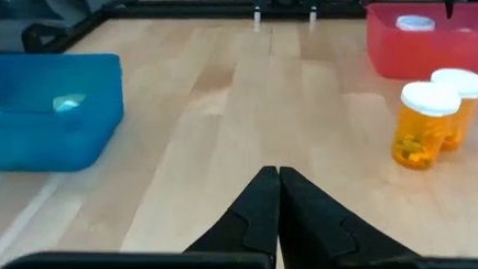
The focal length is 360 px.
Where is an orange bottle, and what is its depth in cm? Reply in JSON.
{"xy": [430, 98], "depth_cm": 29.7}
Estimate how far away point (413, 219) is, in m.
0.270
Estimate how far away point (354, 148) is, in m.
0.348
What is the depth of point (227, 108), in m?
0.418
